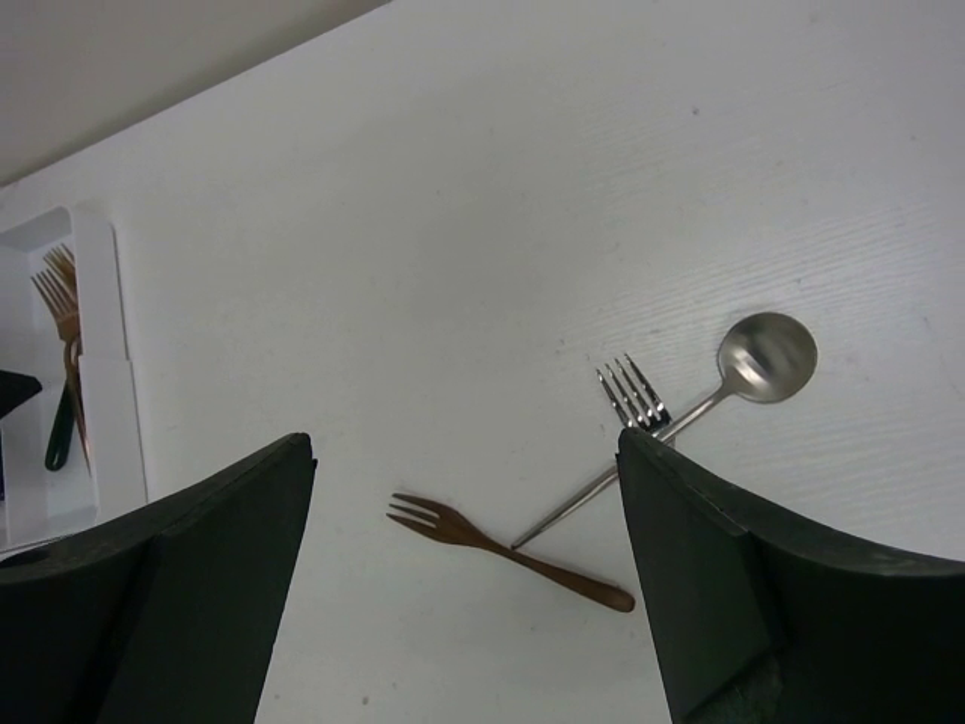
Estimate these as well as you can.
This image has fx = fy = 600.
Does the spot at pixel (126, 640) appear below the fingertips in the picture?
Yes
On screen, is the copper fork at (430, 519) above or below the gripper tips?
Below
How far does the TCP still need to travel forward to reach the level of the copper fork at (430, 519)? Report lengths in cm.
Approx. 9.3 cm
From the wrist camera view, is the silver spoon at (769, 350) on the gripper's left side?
No
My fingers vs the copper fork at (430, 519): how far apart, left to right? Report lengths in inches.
Left 1.2 in
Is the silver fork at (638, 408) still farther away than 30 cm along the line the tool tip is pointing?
No
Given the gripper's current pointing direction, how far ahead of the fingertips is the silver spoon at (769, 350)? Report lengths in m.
Approx. 0.130 m
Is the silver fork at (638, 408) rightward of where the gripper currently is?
Yes
